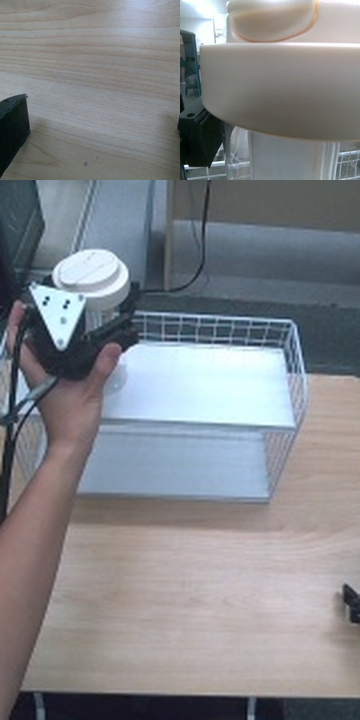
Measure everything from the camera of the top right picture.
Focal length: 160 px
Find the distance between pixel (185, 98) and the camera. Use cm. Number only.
133.4
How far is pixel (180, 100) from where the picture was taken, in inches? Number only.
48.7
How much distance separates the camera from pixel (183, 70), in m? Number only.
1.325
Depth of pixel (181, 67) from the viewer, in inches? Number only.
50.6
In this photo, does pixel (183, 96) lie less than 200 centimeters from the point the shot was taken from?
Yes
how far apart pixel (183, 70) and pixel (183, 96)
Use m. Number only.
0.208
